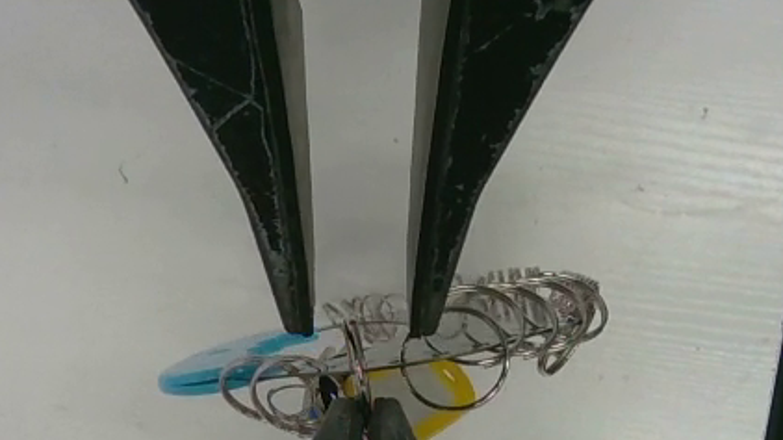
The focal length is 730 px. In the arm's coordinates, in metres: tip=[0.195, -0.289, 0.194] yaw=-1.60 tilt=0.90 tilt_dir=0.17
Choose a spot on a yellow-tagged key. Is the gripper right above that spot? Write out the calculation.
Yellow-tagged key: pixel (442, 381)
Spot straight below the gripper: (469, 356)
Gap right in the picture ≈ 0.014 m (measured in the arm's xy plane; from this camera angle, the point appears left of the landing spot)
Gap up in the picture ≈ 0.004 m
Picture right, in the arm's axes = (cos(yaw), sin(yaw)) = (cos(-1.60), sin(-1.60)) = (-0.029, -1.000)
Picture up, in the arm's axes = (-sin(yaw), cos(yaw)) = (1.000, -0.029)
Move = gap right × picture right + gap up × picture up = 0.014 × (-0.029, -1.000) + 0.004 × (1.000, -0.029) = (0.004, -0.014) m
Target = tip + move = (0.195, -0.289) + (0.004, -0.014) = (0.199, -0.303) m
Length of the move = √(0.004² + (-0.014)²) = 0.015 m
Lined up (within 0.02 m)? 0.015 < 0.02, so yes
